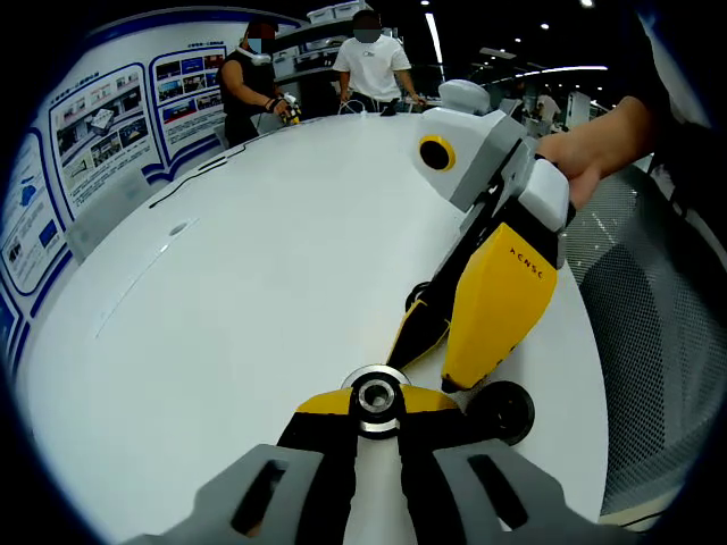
What depth would a depth sensor at the camera report for the spot at pixel column 347, row 227?
Answer: 27.4 cm
Tell me if the spot at pixel column 432, row 127 is nearer to the camera than 17 cm. Reply YES or NO.
Answer: YES
Estimate depth: the spot at pixel column 194, row 341.
Answer: 16.7 cm
Report the depth value at the spot at pixel column 286, row 278.
Answer: 21.7 cm
What's the camera's distance to the spot at pixel column 370, row 305?
Answer: 18.9 cm
Are the camera and the spot at pixel column 225, row 363 separated by more than 8.3 cm? Reply YES or NO.
Answer: YES
